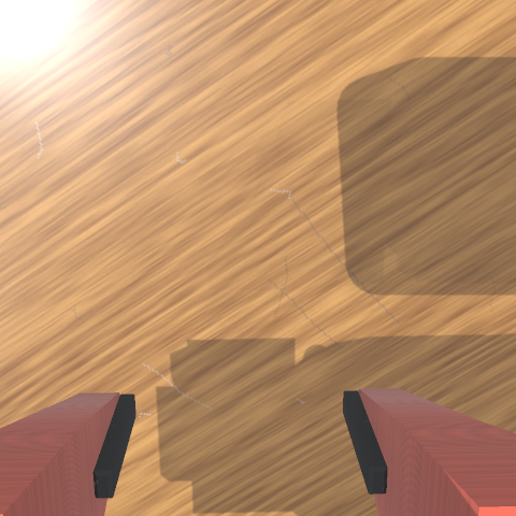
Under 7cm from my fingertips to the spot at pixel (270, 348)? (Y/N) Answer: Y.
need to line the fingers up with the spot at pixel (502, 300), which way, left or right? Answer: Right.
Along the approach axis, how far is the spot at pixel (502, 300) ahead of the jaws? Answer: 3.6cm.
